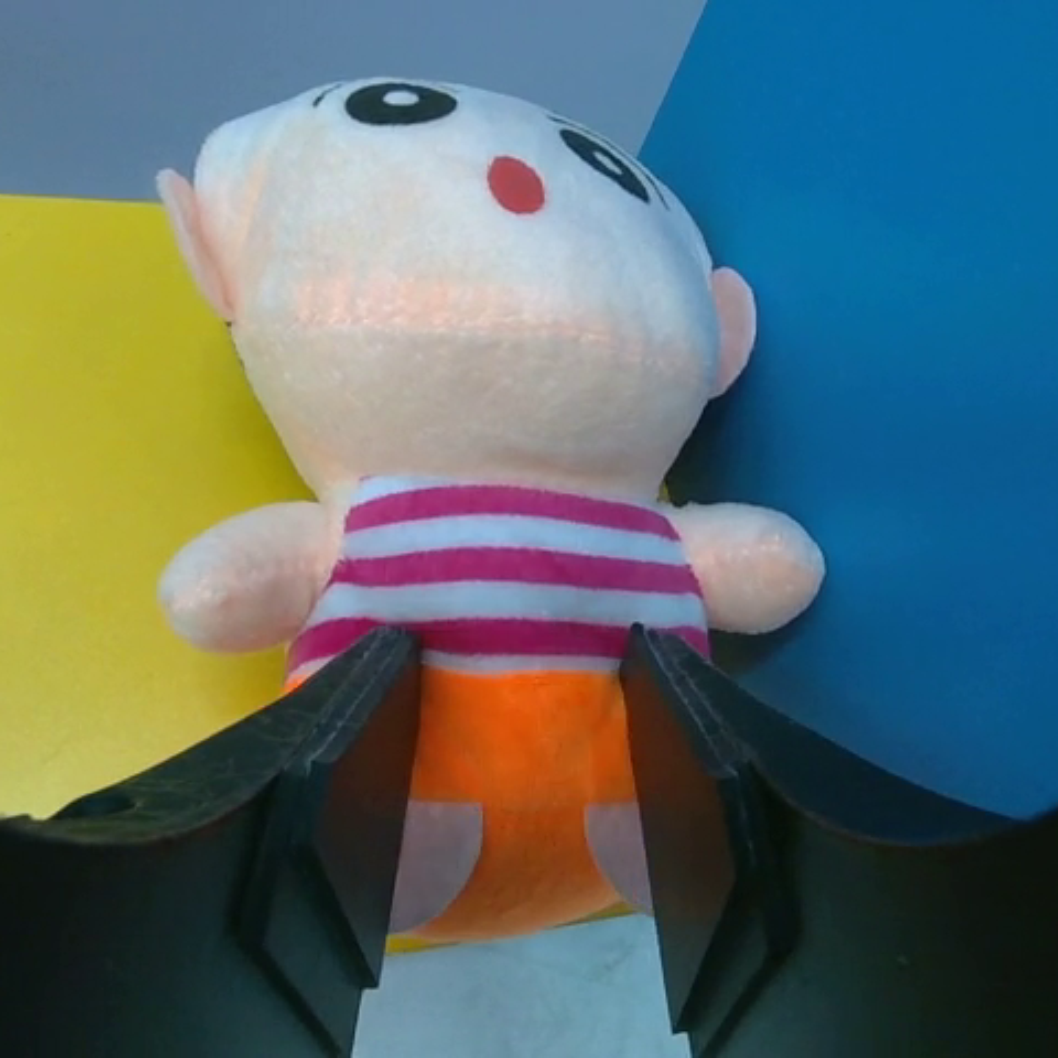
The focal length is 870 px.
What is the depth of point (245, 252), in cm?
15.9
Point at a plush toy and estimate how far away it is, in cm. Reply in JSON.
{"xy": [490, 329], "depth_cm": 14.3}
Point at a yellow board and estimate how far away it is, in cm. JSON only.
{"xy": [45, 417], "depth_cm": 20.9}
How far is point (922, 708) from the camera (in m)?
0.148
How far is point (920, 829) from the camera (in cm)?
6.3
